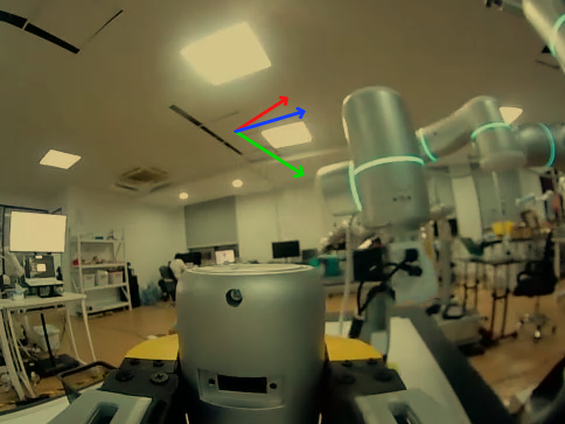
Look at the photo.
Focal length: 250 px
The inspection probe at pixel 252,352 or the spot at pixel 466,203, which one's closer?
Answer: the inspection probe at pixel 252,352
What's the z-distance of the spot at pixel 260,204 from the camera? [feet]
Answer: 17.9 feet
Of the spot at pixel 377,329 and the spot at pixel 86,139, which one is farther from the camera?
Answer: the spot at pixel 86,139
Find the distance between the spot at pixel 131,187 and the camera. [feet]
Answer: 14.4 feet
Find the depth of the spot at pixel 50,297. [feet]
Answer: 4.2 feet
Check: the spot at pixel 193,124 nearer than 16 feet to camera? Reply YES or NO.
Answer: YES
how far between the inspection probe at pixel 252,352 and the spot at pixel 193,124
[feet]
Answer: 10.4 feet
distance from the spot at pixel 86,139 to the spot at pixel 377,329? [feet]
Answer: 11.8 feet
